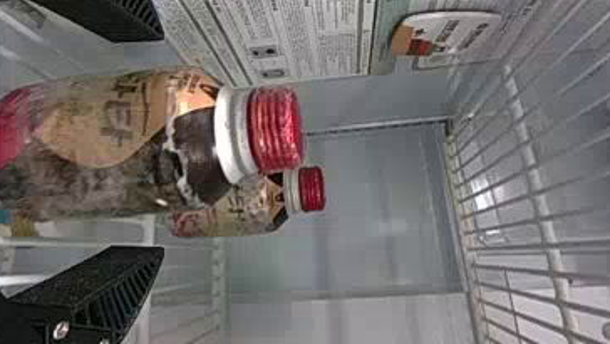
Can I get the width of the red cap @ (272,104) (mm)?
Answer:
21 mm
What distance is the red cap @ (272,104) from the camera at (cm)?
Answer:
14.6 cm
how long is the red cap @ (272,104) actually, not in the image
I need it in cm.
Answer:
3.4 cm
